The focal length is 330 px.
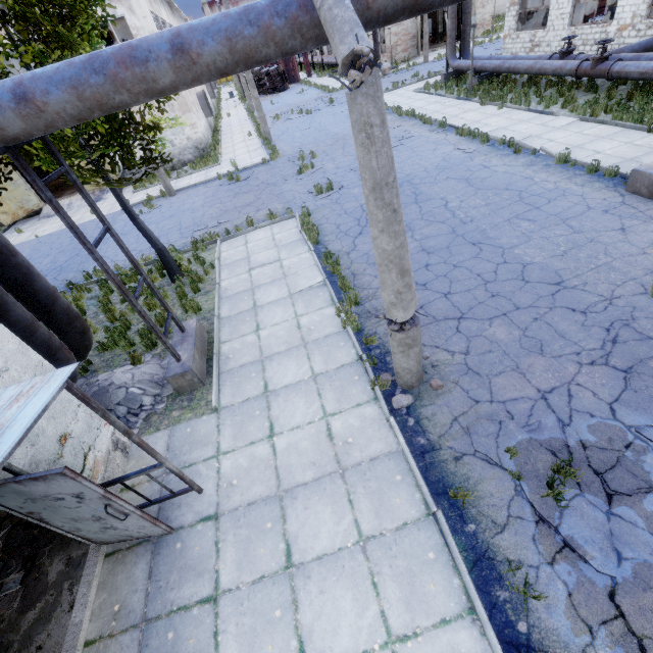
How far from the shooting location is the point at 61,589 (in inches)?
183

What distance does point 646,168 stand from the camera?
820 centimetres

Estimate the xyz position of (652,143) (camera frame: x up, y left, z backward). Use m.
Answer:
(5.78, -10.30, -10.31)

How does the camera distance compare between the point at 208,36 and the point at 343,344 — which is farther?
the point at 343,344

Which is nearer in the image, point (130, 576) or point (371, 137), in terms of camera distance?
point (371, 137)

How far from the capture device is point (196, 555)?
4656mm

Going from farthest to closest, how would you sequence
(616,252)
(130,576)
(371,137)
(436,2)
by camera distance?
(616,252) > (130,576) > (436,2) > (371,137)

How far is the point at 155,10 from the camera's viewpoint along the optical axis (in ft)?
70.1

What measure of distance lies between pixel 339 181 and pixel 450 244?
7379 millimetres

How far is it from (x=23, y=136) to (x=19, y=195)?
2494cm

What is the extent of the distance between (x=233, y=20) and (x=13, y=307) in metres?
5.44

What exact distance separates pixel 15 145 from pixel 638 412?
9286 mm

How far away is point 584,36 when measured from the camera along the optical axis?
1802 cm

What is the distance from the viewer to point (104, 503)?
4.01 meters

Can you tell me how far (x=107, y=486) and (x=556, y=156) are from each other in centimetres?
1485

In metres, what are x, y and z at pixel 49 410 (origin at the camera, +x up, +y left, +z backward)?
(-1.26, 4.14, -4.88)

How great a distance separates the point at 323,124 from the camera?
23078 millimetres

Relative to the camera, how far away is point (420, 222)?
395 inches

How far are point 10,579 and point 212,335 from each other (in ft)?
17.3

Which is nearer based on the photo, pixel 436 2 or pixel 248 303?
pixel 436 2

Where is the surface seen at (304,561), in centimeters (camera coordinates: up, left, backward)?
(-310, 29, -430)

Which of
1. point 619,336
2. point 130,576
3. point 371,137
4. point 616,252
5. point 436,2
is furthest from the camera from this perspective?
point 616,252

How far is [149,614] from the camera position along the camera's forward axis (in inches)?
168
